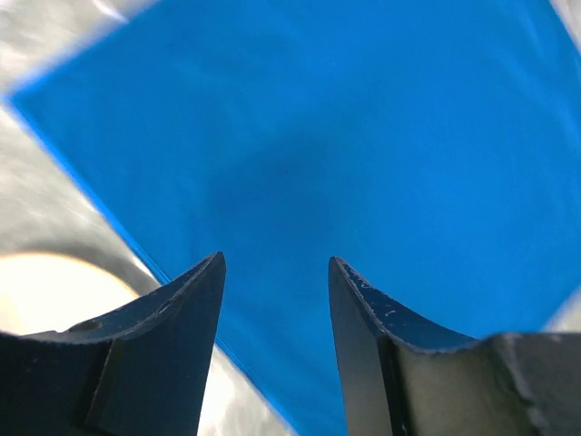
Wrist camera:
Need depth of the point at (525, 152) from the camera. Measure in millimeters. A rough figure will do.
Answer: 368
What is the distance between the camera and the point at (561, 46) (millimeters)? A rough figure will do.
Answer: 379
How far is the point at (123, 56) from where the picture was taken (millimeters)? A rough figure will do.
Answer: 280
Looking at this photo, what's the depth of the point at (51, 272) (millimeters)? A rough figure will do.
Answer: 240
From this vantage point, how far off is the point at (372, 205) (millimeters)? A rough figure will do.
Answer: 328
Can you estimate how far the point at (41, 225) is from the point at (50, 294) (millimeters)? A rough figure will do.
Answer: 56
What is the distance between the point at (372, 205) and the point at (51, 272), measured point to point (millimeters)? A rough figure will do.
Answer: 260
